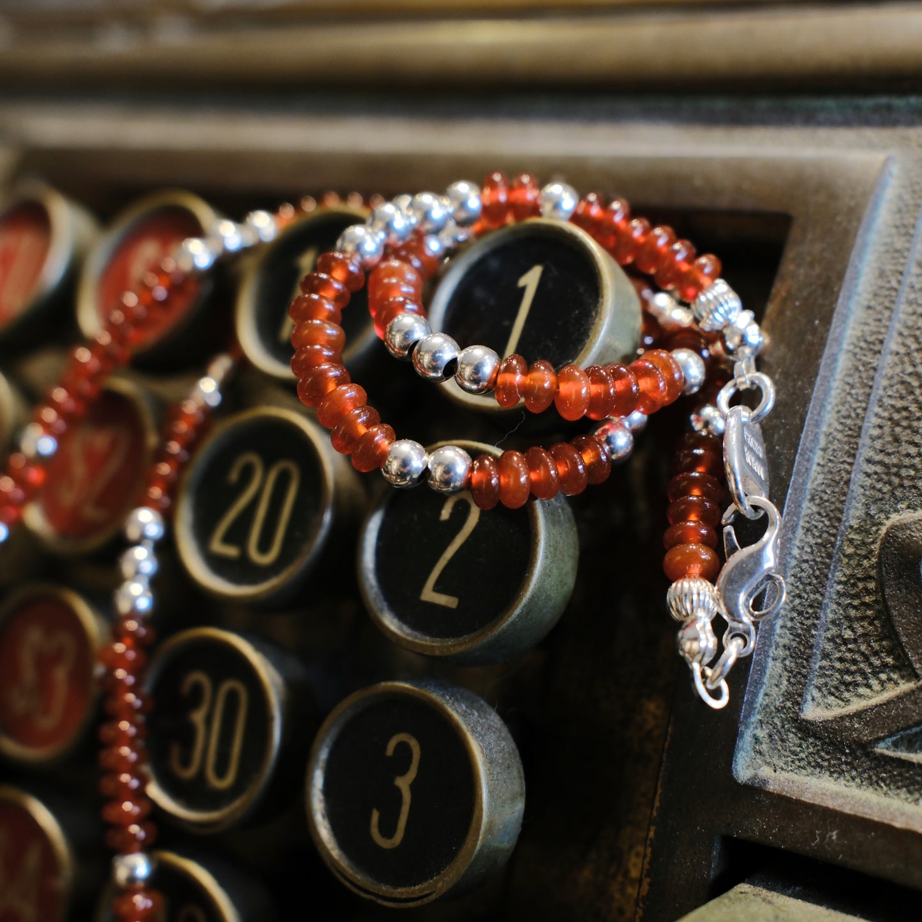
Operator: The round black key near 466,571 — how wide is it in reality? Use a full sentence.
Robot: For the round black key near 466,571, the width is 2.3 cm.
Operator: How long is the sterling silver lobster clasp near 751,569, measured along its longest visible side? Use a full sentence.
Robot: From one end to the other, the sterling silver lobster clasp near 751,569 is roughly 1.2 cm.
Operator: How much jaw opening does the cash register key near 414,792 require? Use a full sentence.
Robot: In reality, the cash register key near 414,792 is 2.3 cm wide.
Operator: need distance the silver bead near 716,306 to the cash register key near 414,792
Use a full sentence.
Robot: Between the silver bead near 716,306 and the cash register key near 414,792, the distance is 6.0 cm.
Operator: What's the camera depth reading for the round black key near 466,571? Use a full sentence.
Robot: The round black key near 466,571 lies at roughly 13.8 cm from the camera.
